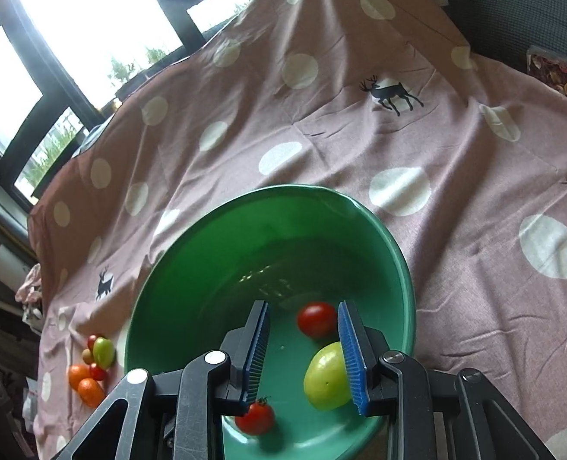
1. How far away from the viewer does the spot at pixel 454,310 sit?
~15.7 centimeters.
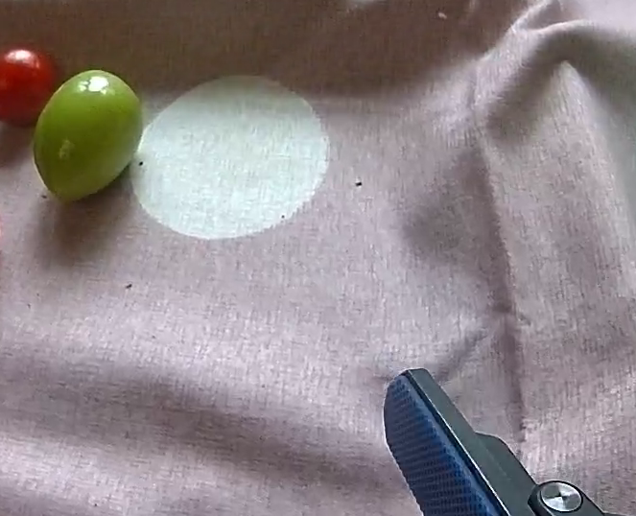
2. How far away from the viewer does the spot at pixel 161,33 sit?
~21.2 centimeters.
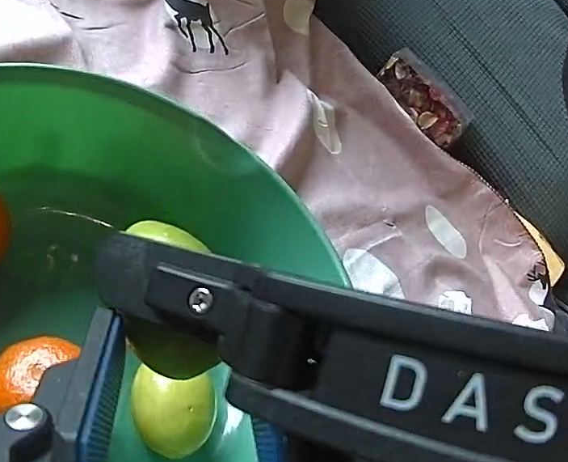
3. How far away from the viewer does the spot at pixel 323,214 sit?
~39.5 centimeters.
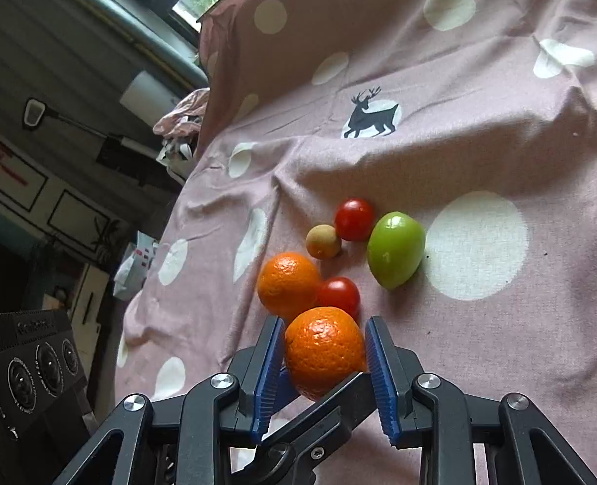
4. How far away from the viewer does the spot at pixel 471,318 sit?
~14.1 centimeters.
